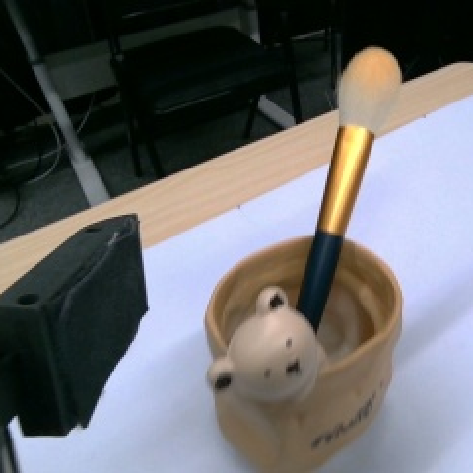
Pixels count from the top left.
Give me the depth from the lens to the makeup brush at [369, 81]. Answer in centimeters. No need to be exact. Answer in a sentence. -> The distance from the camera to the makeup brush at [369, 81] is 18cm.
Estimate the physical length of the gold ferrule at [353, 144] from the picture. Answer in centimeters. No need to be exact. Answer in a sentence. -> Based on the photo, the length of the gold ferrule at [353, 144] is estimated at 5cm.
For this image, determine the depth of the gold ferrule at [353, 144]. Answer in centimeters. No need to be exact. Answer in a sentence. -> In camera coordinates, the gold ferrule at [353, 144] has a depth of 18cm.
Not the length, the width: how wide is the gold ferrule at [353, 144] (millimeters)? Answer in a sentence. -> The breadth of the gold ferrule at [353, 144] is about 13mm.
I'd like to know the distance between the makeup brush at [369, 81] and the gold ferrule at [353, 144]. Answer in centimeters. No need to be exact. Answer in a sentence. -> The vector from the makeup brush at [369, 81] to the gold ferrule at [353, 144] has a length of 3cm.
